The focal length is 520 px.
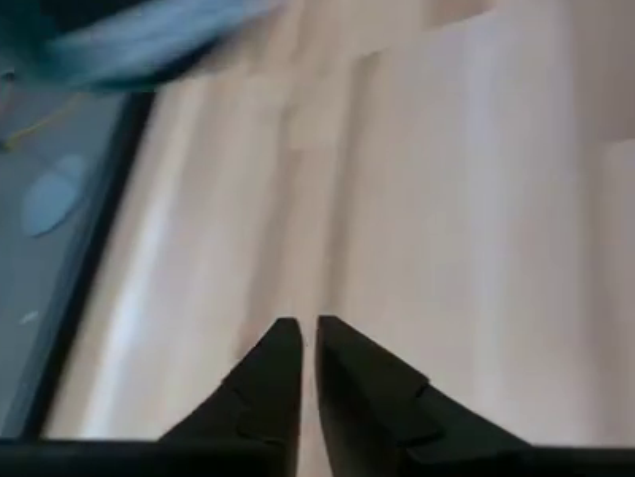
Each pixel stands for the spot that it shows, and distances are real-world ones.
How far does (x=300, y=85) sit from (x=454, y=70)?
10.7cm

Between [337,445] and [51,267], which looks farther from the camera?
[51,267]

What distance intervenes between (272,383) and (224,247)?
0.837 feet

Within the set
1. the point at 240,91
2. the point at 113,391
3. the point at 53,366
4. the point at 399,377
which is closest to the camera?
the point at 399,377

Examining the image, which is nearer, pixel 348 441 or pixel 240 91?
pixel 348 441

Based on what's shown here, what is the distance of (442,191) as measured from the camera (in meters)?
0.274

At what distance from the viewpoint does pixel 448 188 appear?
272mm

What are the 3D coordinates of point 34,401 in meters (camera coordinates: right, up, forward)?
(-0.188, -0.108, 0.314)

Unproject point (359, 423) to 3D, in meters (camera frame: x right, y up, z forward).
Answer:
(0.006, -0.026, 0.073)

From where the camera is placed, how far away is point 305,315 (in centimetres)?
27.2

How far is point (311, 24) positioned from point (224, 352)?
0.256 metres

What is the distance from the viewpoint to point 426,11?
0.345 m

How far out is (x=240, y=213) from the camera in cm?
33.0

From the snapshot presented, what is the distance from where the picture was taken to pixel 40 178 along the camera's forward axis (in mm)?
2183

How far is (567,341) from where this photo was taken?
215 millimetres

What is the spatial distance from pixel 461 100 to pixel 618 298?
0.438 feet

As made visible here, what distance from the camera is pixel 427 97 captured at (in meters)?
0.309

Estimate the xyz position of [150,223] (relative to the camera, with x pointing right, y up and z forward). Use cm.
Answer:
(-12.4, 1.1, 36.7)

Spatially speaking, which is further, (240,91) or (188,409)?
(240,91)

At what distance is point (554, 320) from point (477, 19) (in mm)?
191

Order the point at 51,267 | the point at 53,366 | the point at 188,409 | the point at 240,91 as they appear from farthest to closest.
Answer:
the point at 51,267
the point at 240,91
the point at 53,366
the point at 188,409

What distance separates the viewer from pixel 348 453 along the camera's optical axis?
0.260 ft

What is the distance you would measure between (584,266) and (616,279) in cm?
1.2
